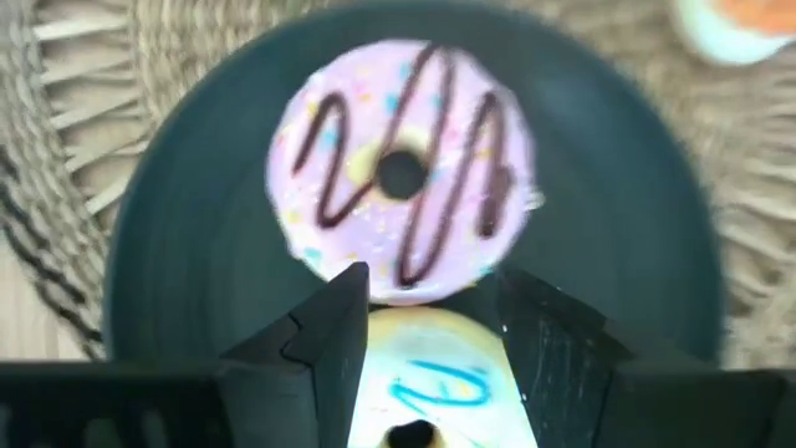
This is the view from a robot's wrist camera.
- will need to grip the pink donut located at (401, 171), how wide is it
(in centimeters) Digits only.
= 8.1
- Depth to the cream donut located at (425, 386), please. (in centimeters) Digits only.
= 11.9
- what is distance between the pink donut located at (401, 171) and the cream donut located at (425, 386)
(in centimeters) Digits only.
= 6.5
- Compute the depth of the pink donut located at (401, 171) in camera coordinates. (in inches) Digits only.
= 4.9
